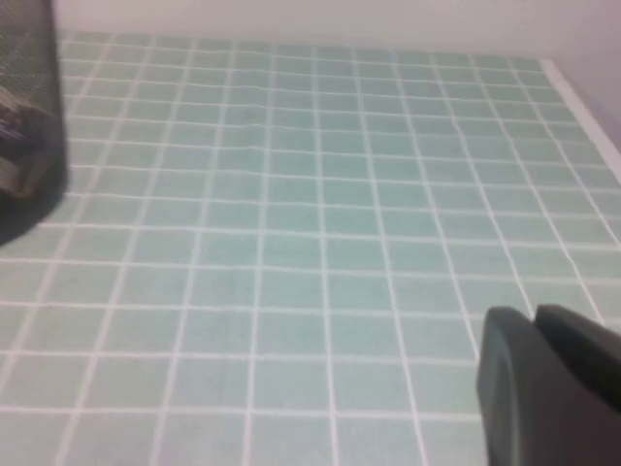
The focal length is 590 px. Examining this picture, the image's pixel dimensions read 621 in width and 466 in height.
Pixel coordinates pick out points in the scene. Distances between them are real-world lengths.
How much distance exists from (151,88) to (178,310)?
30.3 cm

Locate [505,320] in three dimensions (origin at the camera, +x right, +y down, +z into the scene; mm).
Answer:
(37, 14, 110)

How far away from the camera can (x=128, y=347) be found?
345mm

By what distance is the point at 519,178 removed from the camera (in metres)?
0.511

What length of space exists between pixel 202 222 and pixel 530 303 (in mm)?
237

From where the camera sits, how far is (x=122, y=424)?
1.008 ft

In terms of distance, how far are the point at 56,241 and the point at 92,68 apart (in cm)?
27.7

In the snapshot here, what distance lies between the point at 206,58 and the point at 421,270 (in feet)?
1.229

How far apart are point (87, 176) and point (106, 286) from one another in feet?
0.423

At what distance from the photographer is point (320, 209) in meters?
0.458

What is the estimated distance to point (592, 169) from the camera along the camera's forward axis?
20.88 inches

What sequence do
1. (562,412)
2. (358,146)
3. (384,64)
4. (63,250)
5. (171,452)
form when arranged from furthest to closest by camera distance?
1. (384,64)
2. (358,146)
3. (63,250)
4. (171,452)
5. (562,412)

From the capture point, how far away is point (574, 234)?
45.9 centimetres

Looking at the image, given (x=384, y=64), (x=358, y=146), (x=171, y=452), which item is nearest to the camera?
(x=171, y=452)

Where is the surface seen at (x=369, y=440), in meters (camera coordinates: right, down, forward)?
(0.032, 0.103, 0.312)

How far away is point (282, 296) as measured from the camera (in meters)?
0.385

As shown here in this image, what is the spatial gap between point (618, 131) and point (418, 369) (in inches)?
20.93

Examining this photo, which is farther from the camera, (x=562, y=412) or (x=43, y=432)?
(x=43, y=432)

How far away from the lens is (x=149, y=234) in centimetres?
42.1

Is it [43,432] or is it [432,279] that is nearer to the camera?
[43,432]

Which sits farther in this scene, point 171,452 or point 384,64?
point 384,64

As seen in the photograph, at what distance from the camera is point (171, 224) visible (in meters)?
0.430

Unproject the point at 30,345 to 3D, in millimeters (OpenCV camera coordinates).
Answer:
(-160, 57, 341)
